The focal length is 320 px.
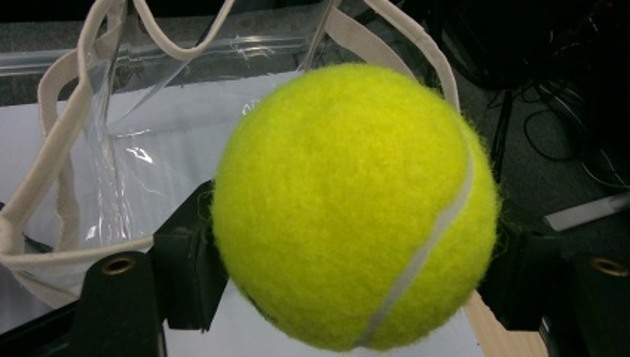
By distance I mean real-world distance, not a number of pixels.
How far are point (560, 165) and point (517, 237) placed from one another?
5.402 feet

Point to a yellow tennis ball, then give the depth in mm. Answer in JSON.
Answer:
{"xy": [355, 207], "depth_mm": 51}

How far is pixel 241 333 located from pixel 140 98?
297 mm

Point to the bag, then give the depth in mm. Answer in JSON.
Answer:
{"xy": [95, 149], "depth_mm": 358}

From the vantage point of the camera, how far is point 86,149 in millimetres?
356

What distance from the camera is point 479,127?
137.7 centimetres

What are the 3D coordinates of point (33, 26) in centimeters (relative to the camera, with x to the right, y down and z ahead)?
(-99.3, -53.7, 113.6)

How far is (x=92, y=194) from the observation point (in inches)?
13.40

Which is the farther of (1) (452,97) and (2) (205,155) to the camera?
(2) (205,155)

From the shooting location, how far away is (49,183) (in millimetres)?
144

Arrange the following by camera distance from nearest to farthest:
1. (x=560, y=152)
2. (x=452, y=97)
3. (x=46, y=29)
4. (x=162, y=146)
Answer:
(x=452, y=97)
(x=162, y=146)
(x=46, y=29)
(x=560, y=152)

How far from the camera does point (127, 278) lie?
6.1 cm

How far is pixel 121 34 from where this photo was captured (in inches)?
9.32

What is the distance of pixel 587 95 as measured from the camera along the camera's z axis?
5.047ft

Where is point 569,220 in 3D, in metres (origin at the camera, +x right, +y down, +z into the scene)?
(0.978, 0.164, 1.227)

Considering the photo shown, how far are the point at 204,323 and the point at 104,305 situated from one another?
0.024 metres

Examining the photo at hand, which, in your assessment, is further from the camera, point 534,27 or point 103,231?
point 534,27

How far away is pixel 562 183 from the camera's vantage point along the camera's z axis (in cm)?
133.2
